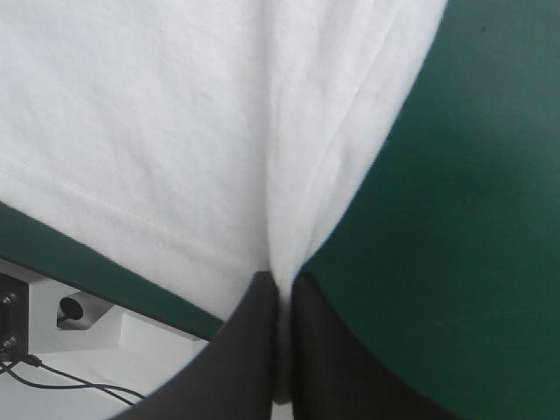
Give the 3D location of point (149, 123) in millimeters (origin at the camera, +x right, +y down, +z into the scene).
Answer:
(-47, -23, 155)

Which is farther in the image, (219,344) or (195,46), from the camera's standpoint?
(195,46)

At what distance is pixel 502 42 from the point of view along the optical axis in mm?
121

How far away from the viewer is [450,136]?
0.432 feet

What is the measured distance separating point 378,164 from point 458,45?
0.042 m

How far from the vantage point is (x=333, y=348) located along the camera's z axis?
81 millimetres

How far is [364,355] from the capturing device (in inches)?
3.13

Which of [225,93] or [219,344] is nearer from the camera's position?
[219,344]

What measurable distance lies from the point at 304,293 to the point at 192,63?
0.087m

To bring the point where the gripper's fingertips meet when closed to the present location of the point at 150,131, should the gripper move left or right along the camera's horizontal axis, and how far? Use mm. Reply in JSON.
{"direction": "left", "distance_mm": 48}

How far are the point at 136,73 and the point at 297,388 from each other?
0.116 m

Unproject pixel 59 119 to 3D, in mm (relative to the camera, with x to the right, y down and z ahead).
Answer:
(-83, -26, 164)

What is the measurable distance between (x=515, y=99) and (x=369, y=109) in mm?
41

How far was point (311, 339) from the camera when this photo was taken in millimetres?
84

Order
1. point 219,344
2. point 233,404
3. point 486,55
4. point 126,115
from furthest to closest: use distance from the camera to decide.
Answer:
1. point 126,115
2. point 486,55
3. point 219,344
4. point 233,404

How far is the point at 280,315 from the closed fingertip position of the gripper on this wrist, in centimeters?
1.5

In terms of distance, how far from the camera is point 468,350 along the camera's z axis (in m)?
0.161

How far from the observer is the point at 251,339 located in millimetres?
84

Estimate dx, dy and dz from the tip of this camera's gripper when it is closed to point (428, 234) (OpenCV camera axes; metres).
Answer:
(0.049, -0.017, 0.025)

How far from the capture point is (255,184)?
152mm

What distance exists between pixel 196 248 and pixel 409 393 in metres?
0.112

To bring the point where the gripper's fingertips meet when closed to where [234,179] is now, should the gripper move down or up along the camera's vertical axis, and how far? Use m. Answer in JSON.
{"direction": "up", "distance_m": 0.036}

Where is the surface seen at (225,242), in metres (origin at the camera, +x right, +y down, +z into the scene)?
(-0.020, 0.020, 0.162)

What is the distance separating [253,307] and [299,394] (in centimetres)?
2.0

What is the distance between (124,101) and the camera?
0.510 feet

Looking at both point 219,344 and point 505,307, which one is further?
point 505,307

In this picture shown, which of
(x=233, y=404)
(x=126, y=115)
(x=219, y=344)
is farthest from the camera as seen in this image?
(x=126, y=115)
